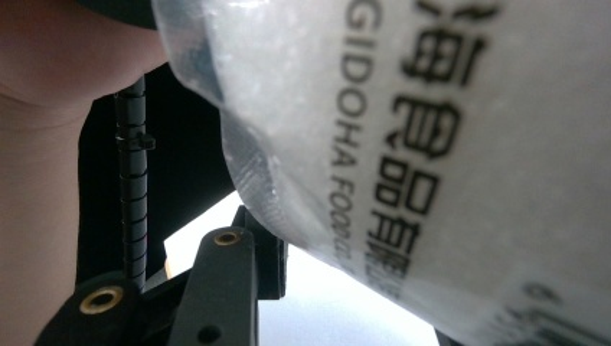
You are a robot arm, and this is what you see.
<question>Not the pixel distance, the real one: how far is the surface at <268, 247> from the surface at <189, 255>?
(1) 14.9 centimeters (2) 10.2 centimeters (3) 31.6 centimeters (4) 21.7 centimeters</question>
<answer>(3) 31.6 centimeters</answer>
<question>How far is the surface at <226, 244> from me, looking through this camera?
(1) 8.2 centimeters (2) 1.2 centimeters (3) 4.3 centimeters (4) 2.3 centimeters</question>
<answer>(1) 8.2 centimeters</answer>
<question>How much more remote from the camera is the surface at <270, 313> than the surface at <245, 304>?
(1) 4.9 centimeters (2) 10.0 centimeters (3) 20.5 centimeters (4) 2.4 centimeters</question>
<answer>(3) 20.5 centimeters</answer>
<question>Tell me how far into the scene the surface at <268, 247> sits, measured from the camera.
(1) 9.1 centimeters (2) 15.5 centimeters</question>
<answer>(1) 9.1 centimeters</answer>
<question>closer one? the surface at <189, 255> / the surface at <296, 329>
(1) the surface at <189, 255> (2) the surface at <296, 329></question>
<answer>(2) the surface at <296, 329></answer>
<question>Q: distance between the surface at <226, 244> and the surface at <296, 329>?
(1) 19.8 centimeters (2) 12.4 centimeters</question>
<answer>(1) 19.8 centimeters</answer>
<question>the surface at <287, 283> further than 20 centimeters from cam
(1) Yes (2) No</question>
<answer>(1) Yes</answer>
